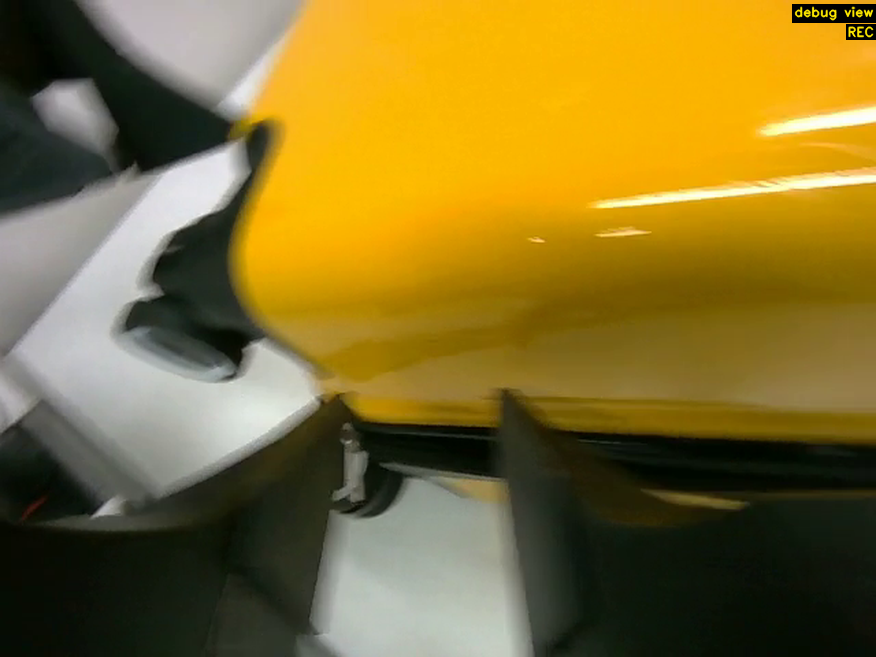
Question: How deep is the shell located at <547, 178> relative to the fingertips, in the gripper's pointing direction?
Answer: The along-axis distance from the fingertips to the shell located at <547, 178> works out to 1.6 cm.

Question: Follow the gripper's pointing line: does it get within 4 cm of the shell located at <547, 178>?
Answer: Nope

